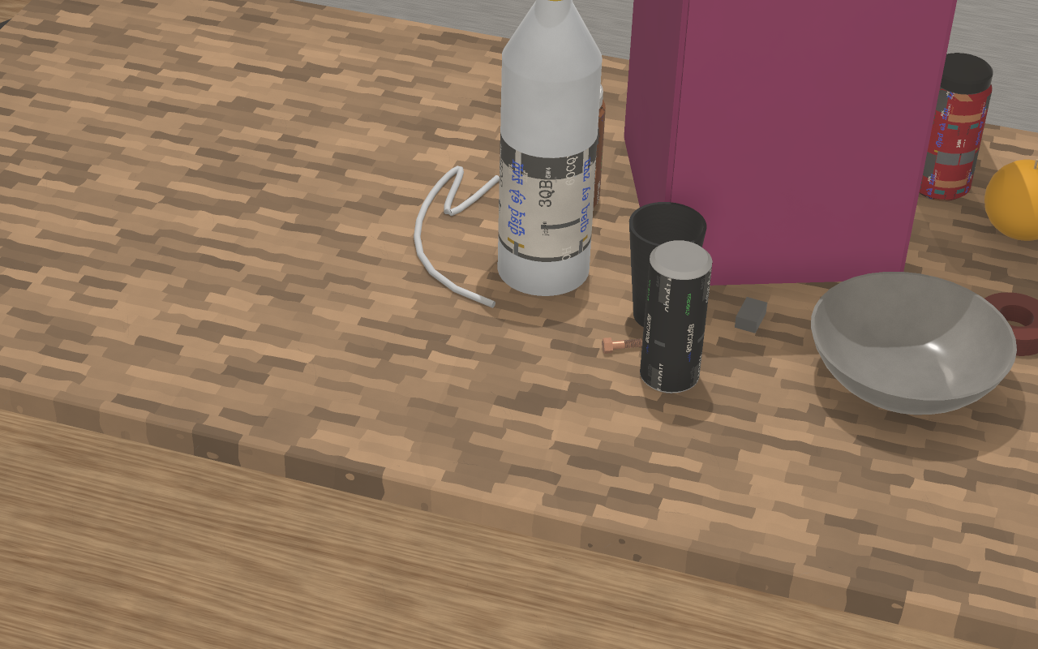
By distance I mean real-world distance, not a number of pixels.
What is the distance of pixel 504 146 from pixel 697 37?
20.1 cm

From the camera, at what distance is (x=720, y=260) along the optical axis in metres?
1.704

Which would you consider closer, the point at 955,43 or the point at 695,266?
the point at 695,266

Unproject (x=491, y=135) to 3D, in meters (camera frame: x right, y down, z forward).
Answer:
(-0.029, -0.200, 1.916)

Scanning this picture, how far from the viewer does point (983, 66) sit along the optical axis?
177.3 centimetres

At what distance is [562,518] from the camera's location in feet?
4.841

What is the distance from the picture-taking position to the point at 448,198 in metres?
1.812

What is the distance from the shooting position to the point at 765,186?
1.655 metres

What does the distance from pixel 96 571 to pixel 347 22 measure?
3.260 ft

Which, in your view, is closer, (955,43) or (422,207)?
(422,207)

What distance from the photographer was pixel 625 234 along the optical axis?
1782mm

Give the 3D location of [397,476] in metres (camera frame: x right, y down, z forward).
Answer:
(-0.101, 0.126, 1.508)

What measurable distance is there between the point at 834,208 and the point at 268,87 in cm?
65.9

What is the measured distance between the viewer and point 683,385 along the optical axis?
159.0cm

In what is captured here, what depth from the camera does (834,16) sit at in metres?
1.548

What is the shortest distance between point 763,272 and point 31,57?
866mm

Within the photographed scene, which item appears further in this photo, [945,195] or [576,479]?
[945,195]
